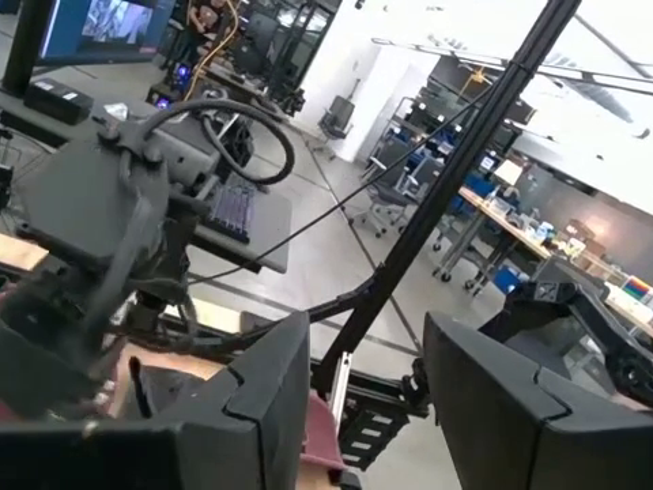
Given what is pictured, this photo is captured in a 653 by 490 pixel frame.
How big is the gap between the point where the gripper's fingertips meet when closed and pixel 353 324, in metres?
0.750

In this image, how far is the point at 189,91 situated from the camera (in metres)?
3.349

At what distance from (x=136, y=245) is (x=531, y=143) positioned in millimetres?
6066

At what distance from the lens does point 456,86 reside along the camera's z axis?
5.443 metres

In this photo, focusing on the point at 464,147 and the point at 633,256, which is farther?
the point at 633,256

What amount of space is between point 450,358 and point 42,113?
1.221 metres

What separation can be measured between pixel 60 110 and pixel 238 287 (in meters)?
1.844

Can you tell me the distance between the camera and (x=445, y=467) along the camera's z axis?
239.7 centimetres

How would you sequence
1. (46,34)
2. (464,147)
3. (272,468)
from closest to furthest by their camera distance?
(272,468) < (464,147) < (46,34)

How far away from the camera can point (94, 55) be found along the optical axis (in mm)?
1165

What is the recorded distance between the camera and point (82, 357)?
0.211 m

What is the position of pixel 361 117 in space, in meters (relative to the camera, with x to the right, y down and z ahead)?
(0.456, -1.671, 5.804)

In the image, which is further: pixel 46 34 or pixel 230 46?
pixel 230 46

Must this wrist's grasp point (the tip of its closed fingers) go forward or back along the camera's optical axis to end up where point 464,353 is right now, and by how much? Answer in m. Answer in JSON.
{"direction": "back", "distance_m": 0.029}

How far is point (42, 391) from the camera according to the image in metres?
0.204

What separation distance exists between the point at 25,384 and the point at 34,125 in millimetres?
1025

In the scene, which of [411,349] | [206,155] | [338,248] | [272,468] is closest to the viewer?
[272,468]

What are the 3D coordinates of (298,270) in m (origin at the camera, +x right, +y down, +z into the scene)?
(-0.216, 0.195, 3.416)

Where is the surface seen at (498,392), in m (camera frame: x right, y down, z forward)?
(0.027, 0.023, 0.069)

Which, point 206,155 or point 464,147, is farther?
point 464,147

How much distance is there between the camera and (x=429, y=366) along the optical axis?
0.101 metres

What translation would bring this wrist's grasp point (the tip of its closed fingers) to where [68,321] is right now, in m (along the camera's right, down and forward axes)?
(-0.140, 0.019, 0.111)

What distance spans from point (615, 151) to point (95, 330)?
19.868 ft

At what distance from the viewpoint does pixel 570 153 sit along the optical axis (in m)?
5.294

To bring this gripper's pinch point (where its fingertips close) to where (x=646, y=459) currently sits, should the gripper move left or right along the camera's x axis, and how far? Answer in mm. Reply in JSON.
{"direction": "right", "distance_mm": 21}

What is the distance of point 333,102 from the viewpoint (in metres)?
5.817

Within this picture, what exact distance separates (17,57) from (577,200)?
5.614 m
